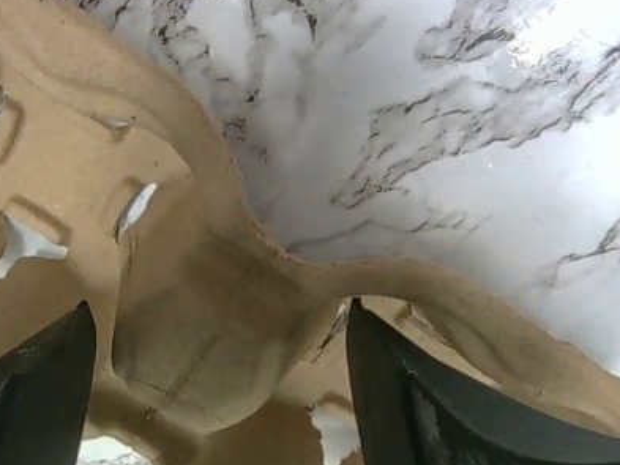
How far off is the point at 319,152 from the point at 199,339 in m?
0.056

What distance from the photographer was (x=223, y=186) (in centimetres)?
12.8

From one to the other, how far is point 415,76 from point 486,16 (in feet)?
0.063

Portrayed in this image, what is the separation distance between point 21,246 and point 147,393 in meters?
0.069

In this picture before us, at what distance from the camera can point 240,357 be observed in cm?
13.3

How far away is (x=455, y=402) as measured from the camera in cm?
9.1

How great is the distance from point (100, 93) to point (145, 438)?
83 millimetres

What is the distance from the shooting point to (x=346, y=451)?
0.193 m

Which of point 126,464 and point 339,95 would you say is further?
point 126,464

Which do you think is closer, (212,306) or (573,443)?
(573,443)

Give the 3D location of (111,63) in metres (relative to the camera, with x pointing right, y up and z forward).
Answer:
(-0.038, 0.032, 0.116)

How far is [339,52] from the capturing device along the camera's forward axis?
0.147 metres

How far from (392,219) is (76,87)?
3.33 inches

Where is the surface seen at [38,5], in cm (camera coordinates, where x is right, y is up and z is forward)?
(-5.0, 4.2, 10.9)

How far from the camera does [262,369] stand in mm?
135

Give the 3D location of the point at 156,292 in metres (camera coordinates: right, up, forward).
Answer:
(-0.033, -0.013, 0.132)

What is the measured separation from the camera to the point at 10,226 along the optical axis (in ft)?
0.559

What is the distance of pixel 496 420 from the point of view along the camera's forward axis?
0.085 m

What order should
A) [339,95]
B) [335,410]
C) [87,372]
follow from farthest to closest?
[335,410], [339,95], [87,372]

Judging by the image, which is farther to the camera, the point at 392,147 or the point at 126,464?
the point at 126,464

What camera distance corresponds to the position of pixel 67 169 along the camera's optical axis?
16.2cm

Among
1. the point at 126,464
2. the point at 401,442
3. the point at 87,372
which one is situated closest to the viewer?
the point at 401,442

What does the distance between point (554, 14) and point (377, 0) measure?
3.8cm
